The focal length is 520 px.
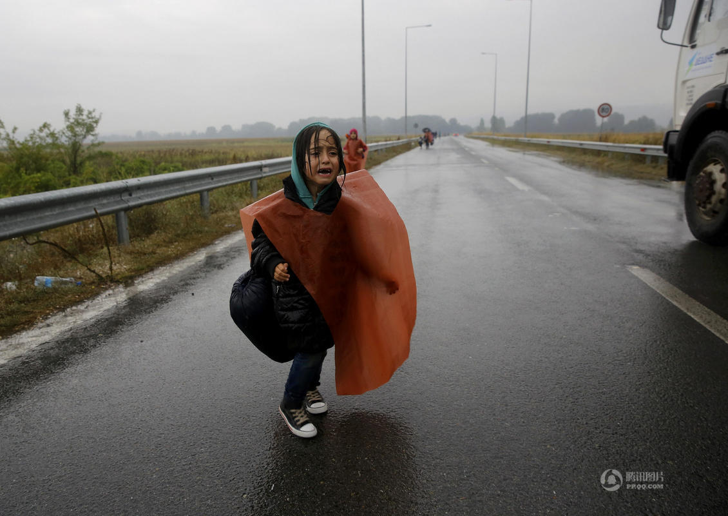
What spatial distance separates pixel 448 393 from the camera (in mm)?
2770

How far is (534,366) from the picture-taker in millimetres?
3055

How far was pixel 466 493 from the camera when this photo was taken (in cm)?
200

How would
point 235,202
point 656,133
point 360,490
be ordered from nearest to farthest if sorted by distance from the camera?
point 360,490
point 235,202
point 656,133

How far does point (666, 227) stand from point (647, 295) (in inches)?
138

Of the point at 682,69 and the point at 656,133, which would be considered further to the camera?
the point at 656,133

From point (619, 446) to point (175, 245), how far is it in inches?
223

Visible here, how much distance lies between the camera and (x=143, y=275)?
17.2 ft

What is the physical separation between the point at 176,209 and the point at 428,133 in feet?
116

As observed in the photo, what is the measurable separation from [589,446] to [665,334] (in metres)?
1.62

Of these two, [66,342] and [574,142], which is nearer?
[66,342]

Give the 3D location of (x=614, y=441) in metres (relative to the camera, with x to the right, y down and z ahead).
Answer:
(1.11, 0.81, 2.30)

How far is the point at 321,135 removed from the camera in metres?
2.24

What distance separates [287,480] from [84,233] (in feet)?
18.3

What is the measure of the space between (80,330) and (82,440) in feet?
5.21

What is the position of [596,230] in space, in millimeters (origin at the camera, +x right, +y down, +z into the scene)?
(3182, -374, 7086)

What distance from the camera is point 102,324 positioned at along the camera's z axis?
3.87m

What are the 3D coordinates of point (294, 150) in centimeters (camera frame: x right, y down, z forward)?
(-30, -46, 222)

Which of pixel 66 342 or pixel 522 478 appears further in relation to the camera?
pixel 66 342

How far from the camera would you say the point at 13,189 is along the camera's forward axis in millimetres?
11969

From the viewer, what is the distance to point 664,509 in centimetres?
187

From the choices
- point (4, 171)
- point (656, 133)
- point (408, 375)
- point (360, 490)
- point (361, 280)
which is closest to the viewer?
point (360, 490)

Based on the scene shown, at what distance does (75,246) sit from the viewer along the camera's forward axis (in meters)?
6.25
